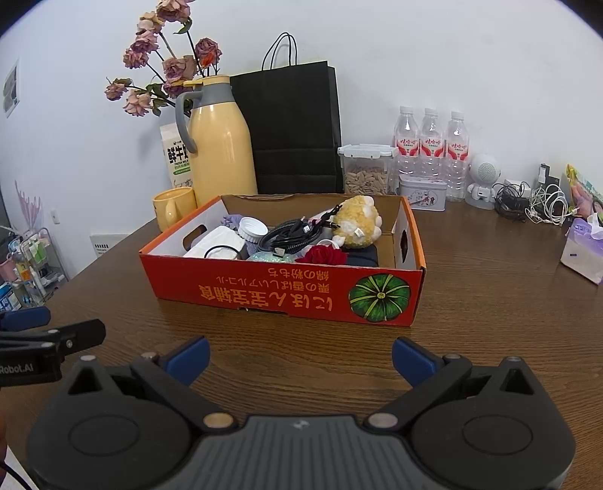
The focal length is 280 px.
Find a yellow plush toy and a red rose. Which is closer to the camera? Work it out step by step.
Yellow plush toy: at (358, 222), depth ≈ 32.1 cm
Red rose: at (322, 255), depth ≈ 28.5 cm
Depths: 28.5 < 32.1
Closer: red rose
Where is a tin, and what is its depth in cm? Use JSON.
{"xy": [421, 192], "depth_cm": 54.1}
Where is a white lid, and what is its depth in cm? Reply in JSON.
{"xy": [251, 228], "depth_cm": 37.2}
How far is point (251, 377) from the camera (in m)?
0.24
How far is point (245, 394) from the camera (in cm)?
22.1
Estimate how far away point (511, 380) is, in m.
0.07
